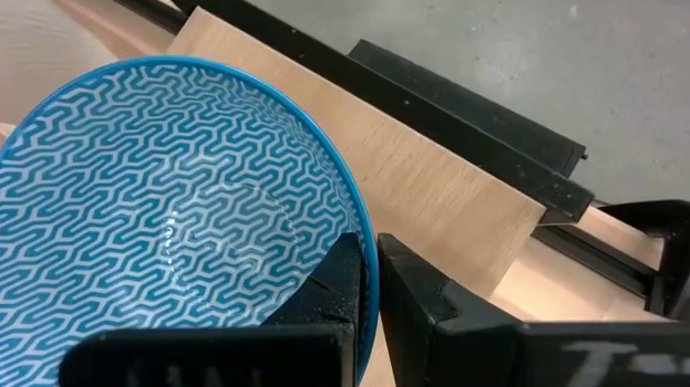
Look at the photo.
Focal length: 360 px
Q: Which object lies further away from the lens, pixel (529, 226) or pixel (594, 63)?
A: Pixel (594, 63).
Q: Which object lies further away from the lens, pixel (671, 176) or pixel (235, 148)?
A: Pixel (671, 176).
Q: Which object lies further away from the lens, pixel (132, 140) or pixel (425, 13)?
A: Pixel (425, 13).
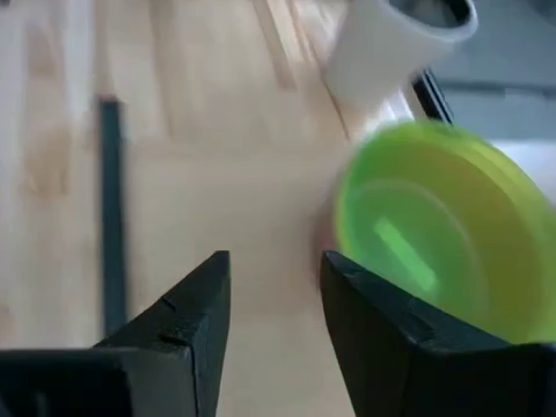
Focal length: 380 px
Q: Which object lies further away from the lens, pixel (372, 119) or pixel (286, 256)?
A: Pixel (372, 119).
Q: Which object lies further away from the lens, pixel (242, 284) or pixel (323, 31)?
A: Pixel (323, 31).
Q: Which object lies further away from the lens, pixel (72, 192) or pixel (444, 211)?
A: Pixel (72, 192).
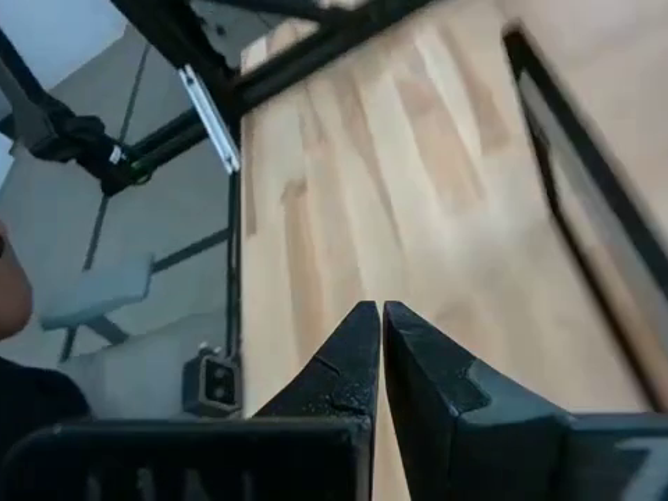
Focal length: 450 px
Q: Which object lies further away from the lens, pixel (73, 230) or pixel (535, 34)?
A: Pixel (73, 230).
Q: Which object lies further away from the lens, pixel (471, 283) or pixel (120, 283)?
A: Pixel (120, 283).
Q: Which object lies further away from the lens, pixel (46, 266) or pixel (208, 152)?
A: Pixel (46, 266).
